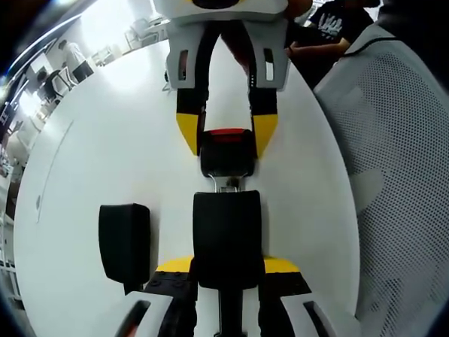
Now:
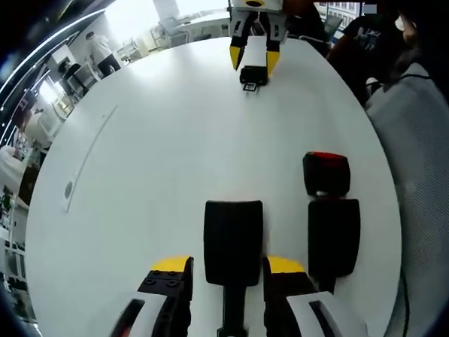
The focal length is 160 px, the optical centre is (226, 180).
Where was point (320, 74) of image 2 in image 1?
hidden
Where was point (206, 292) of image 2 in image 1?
[117, 285]
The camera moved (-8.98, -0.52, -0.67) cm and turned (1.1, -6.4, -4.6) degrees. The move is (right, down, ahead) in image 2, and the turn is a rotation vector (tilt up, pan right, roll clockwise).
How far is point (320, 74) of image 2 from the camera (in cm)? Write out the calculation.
In image 1: hidden, so can't triangulate
Depth by eye ≈ 25.7 cm
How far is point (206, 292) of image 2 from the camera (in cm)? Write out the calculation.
In image 1: (117, 285)
Lens distortion: too large to triangulate
Depth by eye ≈ 12.7 cm
